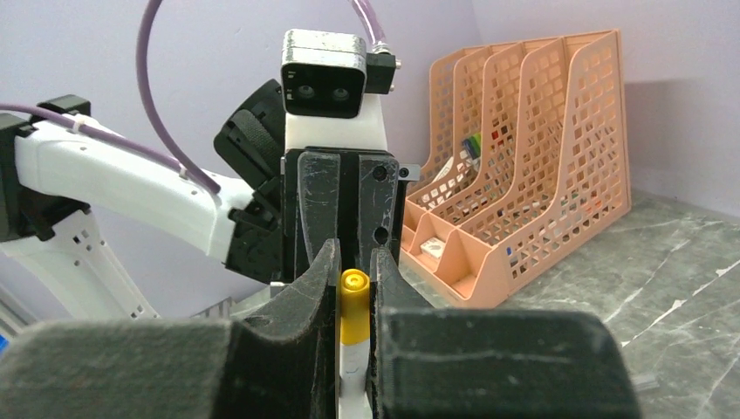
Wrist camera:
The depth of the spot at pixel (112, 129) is 614 mm.
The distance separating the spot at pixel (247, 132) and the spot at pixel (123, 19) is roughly 495 mm.
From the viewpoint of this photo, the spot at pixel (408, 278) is 609 mm away.
